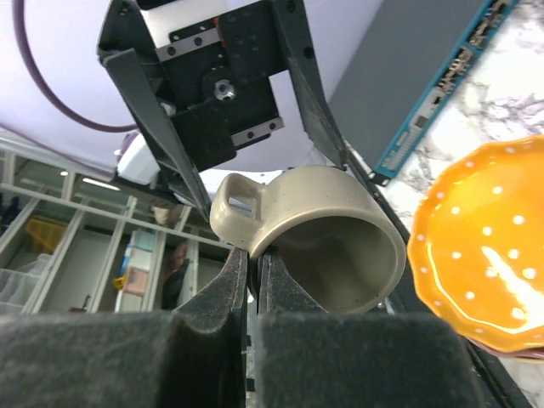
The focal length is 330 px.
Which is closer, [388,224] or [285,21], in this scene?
[388,224]

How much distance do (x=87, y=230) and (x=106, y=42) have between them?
278.4 centimetres

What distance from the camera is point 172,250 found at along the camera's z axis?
3.00m

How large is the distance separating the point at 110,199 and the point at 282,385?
3.02m

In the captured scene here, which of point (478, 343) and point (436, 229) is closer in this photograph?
point (478, 343)

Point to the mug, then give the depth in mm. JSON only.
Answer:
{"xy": [340, 212], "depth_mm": 121}

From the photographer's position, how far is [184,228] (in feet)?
9.55

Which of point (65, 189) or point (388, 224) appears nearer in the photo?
point (388, 224)

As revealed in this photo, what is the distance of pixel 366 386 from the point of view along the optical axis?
29 millimetres

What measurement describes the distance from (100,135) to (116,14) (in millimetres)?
573

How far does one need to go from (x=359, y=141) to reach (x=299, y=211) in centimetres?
51.0

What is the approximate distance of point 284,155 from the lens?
2.842ft

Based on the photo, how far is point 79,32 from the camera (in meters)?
0.63

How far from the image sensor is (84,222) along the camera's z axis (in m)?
2.67

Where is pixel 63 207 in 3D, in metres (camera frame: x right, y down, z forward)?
(-1.641, 0.011, 2.562)

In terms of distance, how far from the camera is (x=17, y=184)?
245.2 cm

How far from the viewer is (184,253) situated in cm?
291.6

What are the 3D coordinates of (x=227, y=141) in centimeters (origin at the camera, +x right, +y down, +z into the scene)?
(-3.7, -5.1, 26.4)
